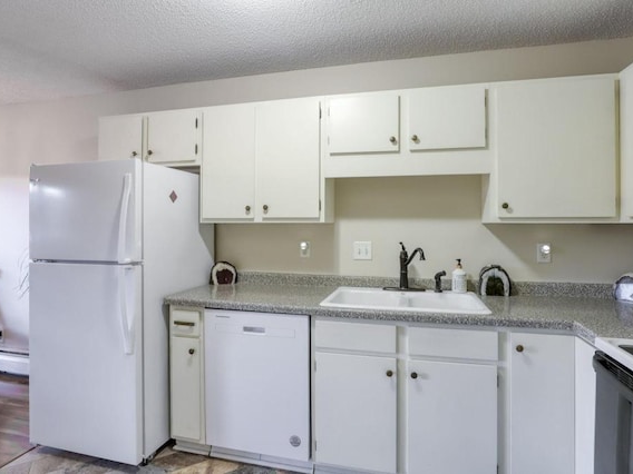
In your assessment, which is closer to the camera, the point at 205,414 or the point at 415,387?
the point at 415,387

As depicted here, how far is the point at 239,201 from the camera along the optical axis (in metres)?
2.23

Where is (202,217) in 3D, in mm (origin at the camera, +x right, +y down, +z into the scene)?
(-737, -126, 2287)

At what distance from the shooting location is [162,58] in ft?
7.48

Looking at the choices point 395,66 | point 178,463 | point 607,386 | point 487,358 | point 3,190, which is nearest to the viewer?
point 607,386

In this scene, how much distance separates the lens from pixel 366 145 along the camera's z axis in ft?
6.60

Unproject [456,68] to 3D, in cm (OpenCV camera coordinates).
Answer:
(87, -105, 220)

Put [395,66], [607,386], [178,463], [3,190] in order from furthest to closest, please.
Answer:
[3,190]
[395,66]
[178,463]
[607,386]

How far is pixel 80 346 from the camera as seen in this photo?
1.90 metres

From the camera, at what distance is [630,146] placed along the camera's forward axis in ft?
5.49

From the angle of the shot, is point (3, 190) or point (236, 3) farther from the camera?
point (3, 190)

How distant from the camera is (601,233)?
203 centimetres

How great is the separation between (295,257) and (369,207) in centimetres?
62

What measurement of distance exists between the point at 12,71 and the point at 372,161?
260 centimetres

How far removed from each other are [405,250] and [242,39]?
5.16ft

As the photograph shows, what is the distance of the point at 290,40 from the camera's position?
80.9 inches

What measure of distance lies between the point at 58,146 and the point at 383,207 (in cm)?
278

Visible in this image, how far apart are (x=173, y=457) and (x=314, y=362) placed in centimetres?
102

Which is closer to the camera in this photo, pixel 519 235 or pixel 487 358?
pixel 487 358

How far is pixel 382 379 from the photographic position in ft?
5.56

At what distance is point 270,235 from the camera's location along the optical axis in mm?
2528

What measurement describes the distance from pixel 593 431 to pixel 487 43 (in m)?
2.01

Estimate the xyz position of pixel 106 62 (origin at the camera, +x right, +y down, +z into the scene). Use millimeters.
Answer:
(-1385, -1150, 2334)
